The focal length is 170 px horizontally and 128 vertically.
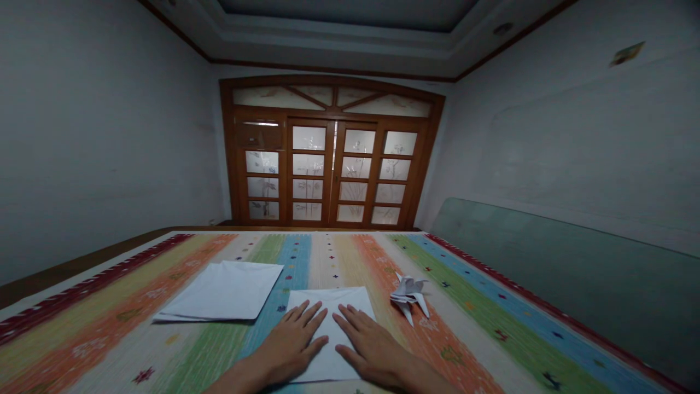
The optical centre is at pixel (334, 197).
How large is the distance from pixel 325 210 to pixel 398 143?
1.55m

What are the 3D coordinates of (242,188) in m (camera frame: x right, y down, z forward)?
(-1.301, -0.173, 2.398)

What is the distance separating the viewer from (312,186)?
2.38m

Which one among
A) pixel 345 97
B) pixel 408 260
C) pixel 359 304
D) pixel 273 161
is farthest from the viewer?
pixel 273 161

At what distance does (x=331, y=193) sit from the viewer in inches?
94.19

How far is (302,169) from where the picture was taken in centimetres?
222.0

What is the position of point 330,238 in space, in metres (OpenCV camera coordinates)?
(-0.023, 0.268, 0.848)

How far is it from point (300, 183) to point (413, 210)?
175.1 centimetres

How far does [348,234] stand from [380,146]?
1807 mm

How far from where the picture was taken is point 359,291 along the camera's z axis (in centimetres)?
48.4

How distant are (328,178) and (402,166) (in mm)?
1036

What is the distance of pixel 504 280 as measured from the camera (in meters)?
0.61

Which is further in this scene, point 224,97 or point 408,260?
point 224,97

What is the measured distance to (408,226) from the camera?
2740 mm

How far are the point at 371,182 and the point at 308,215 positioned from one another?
3.697ft

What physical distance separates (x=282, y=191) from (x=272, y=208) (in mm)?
379

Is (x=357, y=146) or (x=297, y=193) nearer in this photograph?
(x=357, y=146)

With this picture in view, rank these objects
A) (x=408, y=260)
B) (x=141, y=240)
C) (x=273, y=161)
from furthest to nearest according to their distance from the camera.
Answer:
(x=273, y=161) → (x=141, y=240) → (x=408, y=260)

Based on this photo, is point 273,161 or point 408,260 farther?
point 273,161

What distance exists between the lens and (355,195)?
247.1cm

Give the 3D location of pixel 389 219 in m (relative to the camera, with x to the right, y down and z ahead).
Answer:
(0.865, 0.456, 2.688)

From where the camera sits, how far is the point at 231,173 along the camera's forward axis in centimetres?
233.7

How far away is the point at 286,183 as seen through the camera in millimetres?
2343
